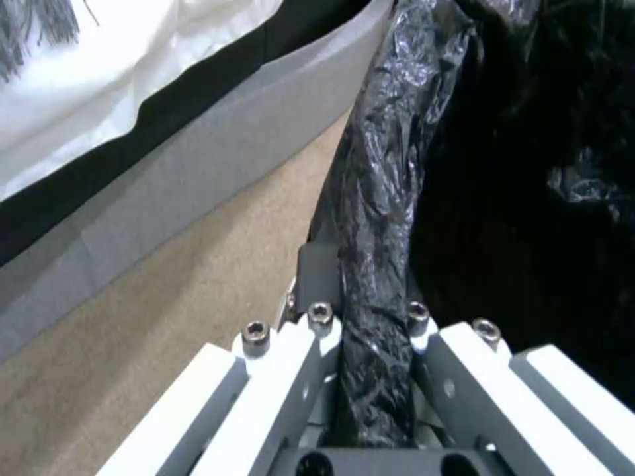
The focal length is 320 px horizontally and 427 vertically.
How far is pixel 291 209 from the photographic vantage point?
71.2cm

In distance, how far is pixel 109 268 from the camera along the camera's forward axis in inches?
20.31

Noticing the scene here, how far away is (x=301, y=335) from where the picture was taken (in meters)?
0.090

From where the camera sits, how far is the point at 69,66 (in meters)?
0.255

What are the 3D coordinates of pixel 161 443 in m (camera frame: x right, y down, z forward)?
(-0.030, 0.030, 0.062)

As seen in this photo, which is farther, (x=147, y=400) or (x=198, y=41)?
(x=147, y=400)

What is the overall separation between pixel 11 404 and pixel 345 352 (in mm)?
550

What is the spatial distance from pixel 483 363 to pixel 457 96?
0.100m

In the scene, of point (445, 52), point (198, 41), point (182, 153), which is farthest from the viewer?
point (182, 153)

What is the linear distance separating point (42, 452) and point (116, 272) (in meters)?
0.206

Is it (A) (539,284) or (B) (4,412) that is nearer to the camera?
(A) (539,284)

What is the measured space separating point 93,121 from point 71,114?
26 millimetres

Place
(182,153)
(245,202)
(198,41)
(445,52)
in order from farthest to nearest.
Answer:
(245,202), (182,153), (198,41), (445,52)

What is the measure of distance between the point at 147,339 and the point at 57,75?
0.338 m

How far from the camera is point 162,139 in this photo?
18.24 inches

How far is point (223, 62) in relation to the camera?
51.3cm

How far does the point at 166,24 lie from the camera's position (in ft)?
1.090

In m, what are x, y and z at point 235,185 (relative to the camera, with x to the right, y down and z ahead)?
(-0.175, -0.079, 0.681)

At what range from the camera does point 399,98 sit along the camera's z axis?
0.124 meters

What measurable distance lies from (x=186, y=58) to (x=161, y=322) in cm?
31.2

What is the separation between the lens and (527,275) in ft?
0.696

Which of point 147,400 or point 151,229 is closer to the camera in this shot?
point 147,400

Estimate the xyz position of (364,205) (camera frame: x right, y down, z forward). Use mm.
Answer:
(16, -8, 111)
